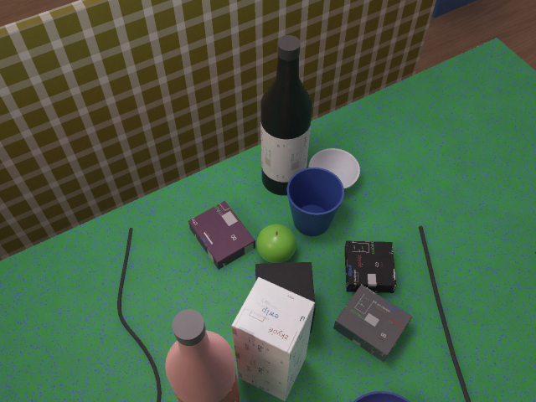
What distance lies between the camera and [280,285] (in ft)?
2.620

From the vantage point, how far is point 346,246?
90.8cm

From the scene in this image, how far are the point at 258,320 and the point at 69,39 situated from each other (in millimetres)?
558

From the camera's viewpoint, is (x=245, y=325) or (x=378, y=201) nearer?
(x=245, y=325)

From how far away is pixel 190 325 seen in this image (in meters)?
0.546

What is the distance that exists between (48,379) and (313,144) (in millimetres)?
577

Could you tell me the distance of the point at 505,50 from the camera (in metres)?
1.185

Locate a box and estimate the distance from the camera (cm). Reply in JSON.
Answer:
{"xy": [271, 337], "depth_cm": 64.4}

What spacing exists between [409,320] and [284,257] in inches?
8.01

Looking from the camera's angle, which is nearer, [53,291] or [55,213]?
[53,291]

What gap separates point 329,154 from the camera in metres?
1.008

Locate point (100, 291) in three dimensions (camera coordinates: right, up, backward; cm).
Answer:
(-25.8, -13.8, -89.2)

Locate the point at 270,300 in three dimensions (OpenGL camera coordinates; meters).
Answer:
(0.003, -0.114, -0.669)

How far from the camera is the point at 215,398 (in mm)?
638

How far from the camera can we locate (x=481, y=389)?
0.811 m

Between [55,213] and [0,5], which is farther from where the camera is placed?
[0,5]

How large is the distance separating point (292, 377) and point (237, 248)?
0.225 meters

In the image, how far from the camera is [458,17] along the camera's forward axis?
2.396 metres
